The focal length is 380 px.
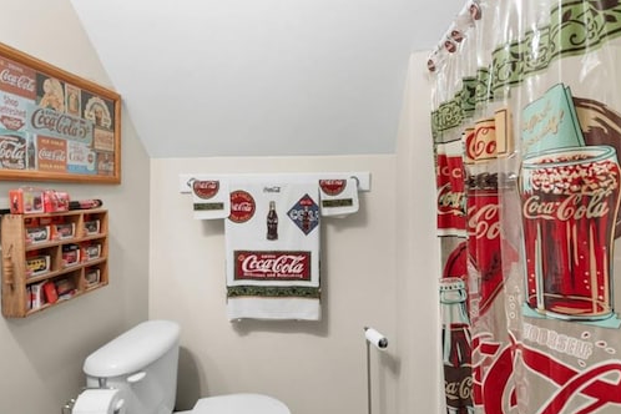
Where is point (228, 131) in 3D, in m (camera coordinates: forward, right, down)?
(1.80, -0.39, -0.36)

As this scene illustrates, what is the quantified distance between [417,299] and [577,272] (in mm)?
881

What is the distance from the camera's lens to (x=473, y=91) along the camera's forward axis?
1.01 metres

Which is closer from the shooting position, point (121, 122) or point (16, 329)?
point (16, 329)

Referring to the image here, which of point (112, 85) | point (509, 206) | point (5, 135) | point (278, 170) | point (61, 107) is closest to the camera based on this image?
point (509, 206)

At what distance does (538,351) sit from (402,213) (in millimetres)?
1049

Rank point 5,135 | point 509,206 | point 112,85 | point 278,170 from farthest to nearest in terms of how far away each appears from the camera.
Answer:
point 278,170 > point 112,85 > point 5,135 > point 509,206

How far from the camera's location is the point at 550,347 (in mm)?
661

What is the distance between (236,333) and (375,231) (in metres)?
0.89

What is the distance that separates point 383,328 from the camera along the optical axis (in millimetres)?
1884

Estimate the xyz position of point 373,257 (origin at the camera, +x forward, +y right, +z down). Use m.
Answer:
(1.89, 0.31, 0.26)

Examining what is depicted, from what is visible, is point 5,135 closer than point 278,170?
Yes

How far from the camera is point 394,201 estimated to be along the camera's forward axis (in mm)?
1887

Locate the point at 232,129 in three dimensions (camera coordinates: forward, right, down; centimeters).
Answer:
(179, -37, -37)

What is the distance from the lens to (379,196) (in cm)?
189

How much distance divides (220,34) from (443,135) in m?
0.93

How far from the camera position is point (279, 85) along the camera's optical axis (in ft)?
5.37

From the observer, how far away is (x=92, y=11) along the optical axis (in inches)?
55.5

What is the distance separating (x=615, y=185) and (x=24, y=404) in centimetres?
162

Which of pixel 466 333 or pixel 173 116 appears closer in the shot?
pixel 466 333

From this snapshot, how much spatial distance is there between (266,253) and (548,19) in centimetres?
139

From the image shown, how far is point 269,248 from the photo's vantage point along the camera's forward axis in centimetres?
180

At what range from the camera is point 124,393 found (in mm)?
1262
